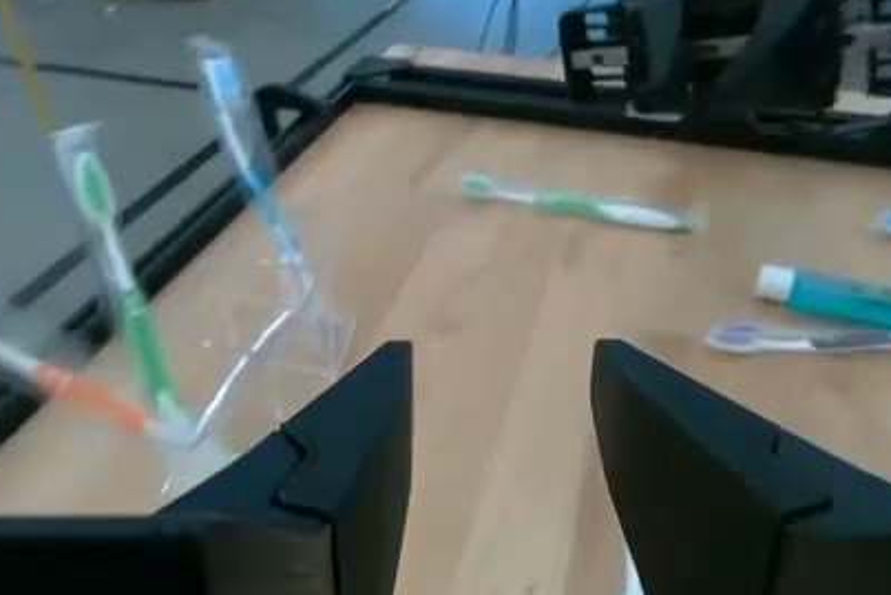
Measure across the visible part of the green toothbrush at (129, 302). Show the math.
Actual size ~ 12.5 cm
Endpoints: (82, 154), (165, 416)
Apparent size = sqrt((165 - 82)**2 + (416 - 154)**2) = 275 px
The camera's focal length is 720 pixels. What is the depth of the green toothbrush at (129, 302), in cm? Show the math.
Distance from the camera = focal length * actual size / apparent size = 720 * 12.5 / 275 = 32.7 cm
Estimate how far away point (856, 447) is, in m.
0.38
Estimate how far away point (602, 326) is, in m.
0.46
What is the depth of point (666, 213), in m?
0.56
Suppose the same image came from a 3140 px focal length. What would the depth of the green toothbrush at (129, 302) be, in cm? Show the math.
Distance from the camera = focal length * actual size / apparent size = 3140 * 12.5 / 275 = 142.7 cm
